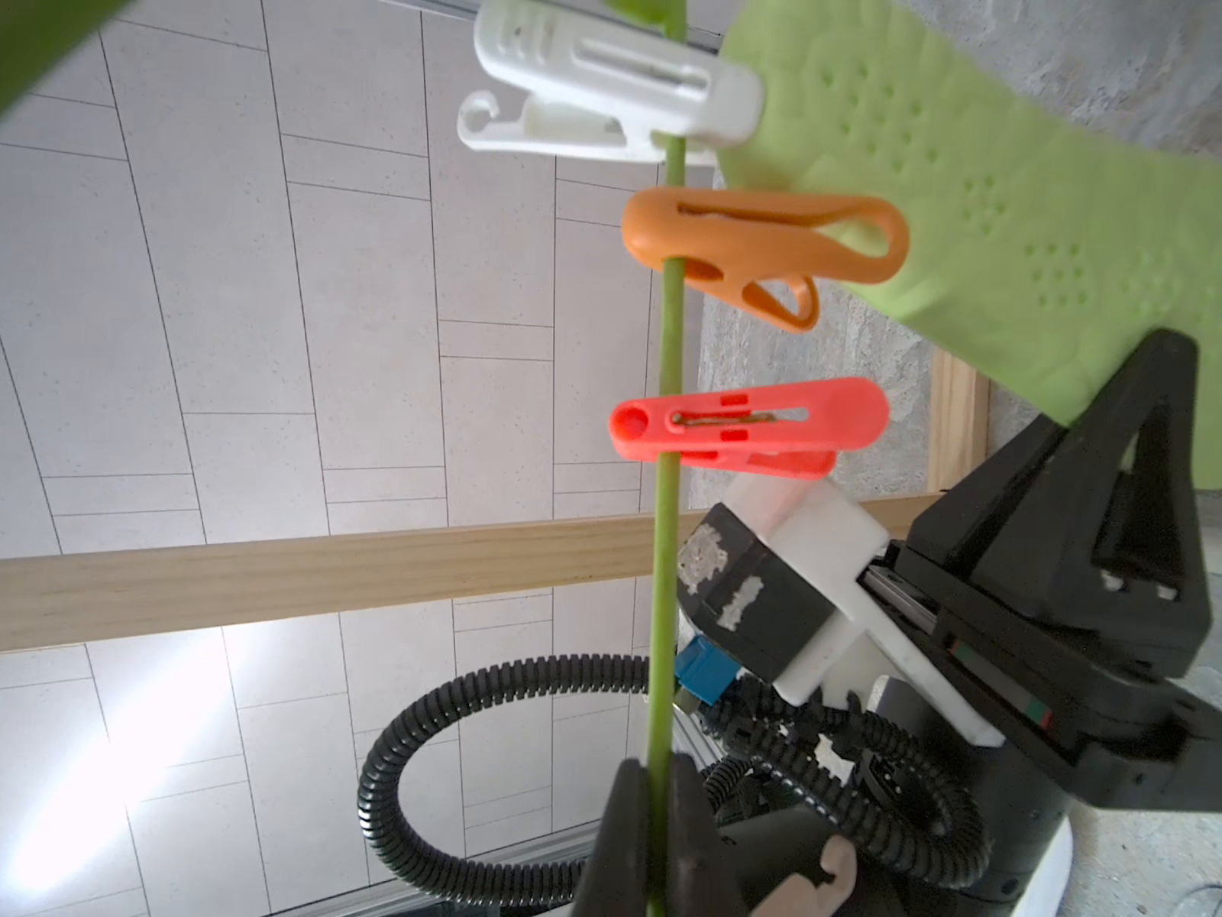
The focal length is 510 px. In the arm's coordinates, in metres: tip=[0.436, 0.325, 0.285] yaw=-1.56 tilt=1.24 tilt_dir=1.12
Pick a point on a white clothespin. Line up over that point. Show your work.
White clothespin: pixel (622, 87)
Spot straight below the gripper: (1026, 696)
Gap right in the picture ~ -0.007 m
Gap up in the picture ~ 0.121 m
Picture right, in the arm's axes = (cos(yaw), sin(yaw)) = (cos(-1.56), sin(-1.56)) = (0.011, -1.000)
Picture up, in the arm's axes = (-sin(yaw), cos(yaw)) = (1.000, 0.011)
Move = gap right * picture right + gap up * picture up = -0.007 * (0.011, -1.000) + 0.121 * (1.000, 0.011) = (0.121, 0.008) m
New position = tip + move = (0.436, 0.325) + (0.121, 0.008) = (0.557, 0.333) m
Distance to move = sqrt(0.121**2 + 0.008**2) = 0.121 m
Already lined up (within 0.02 m)? 0.121 >= 0.02, so no
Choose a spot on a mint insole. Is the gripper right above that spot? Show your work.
Mint insole: pixel (1081, 240)
Spot straight below the gripper: (1026, 696)
Gap right in the picture ~ 0.009 m
Gap up in the picture ~ 0.104 m
Picture right, in the arm's axes = (cos(yaw), sin(yaw)) = (cos(-1.56), sin(-1.56)) = (0.011, -1.000)
Picture up, in the arm's axes = (-sin(yaw), cos(yaw)) = (1.000, 0.011)
Move = gap right * picture right + gap up * picture up = 0.009 * (0.011, -1.000) + 0.104 * (1.000, 0.011) = (0.104, -0.008) m
New position = tip + move = (0.436, 0.325) + (0.104, -0.008) = (0.540, 0.317) m
Distance to move = sqrt(0.104**2 + (-0.008)**2) = 0.104 m
Lined up (within 0.02 m)? 0.104 >= 0.02, so no
